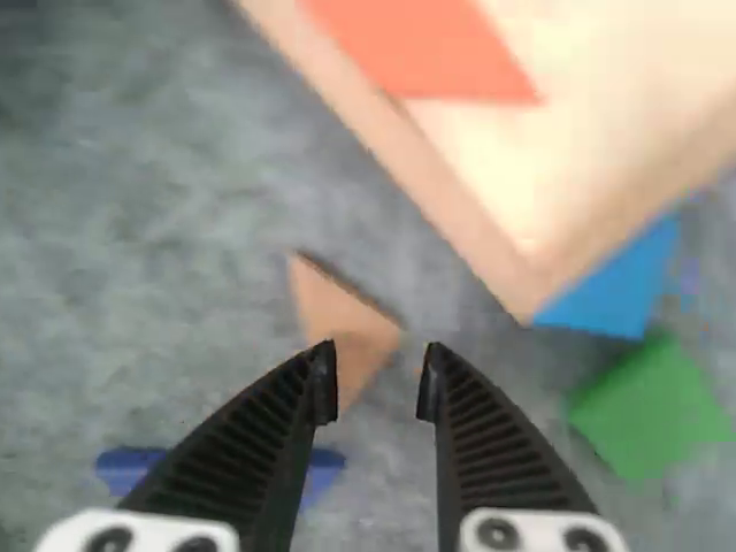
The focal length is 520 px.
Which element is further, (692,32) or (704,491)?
(704,491)

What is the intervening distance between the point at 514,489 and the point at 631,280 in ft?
0.226

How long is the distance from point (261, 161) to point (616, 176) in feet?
0.271

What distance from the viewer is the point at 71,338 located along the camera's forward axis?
0.128 metres

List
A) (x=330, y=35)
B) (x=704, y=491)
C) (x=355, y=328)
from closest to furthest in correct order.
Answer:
1. (x=330, y=35)
2. (x=355, y=328)
3. (x=704, y=491)

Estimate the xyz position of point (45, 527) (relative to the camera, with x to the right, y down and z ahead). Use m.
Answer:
(-0.087, 0.071, 0.144)

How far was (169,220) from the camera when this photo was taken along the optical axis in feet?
0.397

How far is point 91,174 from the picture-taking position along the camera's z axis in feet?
0.378

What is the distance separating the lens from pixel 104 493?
14.2 cm

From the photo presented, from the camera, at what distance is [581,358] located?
14.4cm

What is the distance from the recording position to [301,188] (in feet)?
0.400

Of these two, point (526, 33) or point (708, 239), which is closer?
point (526, 33)

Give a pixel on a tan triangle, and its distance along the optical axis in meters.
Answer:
(339, 322), 0.127 meters

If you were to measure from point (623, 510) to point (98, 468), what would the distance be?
15.2cm

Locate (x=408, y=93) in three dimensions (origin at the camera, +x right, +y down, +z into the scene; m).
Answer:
(0.010, -0.037, 0.111)

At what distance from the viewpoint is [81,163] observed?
11.4 centimetres

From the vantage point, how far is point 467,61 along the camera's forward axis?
0.358ft

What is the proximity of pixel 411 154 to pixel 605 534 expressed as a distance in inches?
3.08
